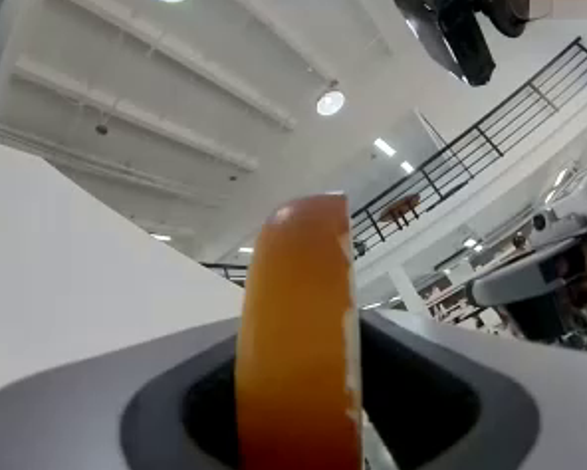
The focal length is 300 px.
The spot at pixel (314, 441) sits 7.4 cm from the camera.
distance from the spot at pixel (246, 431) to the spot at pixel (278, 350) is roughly 2.4 cm
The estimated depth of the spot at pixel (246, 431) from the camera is 7.7 cm.
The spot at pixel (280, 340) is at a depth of 8.0 cm.
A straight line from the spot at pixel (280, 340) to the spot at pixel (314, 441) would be 2.8 cm long.
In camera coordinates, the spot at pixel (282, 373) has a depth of 7.7 cm.
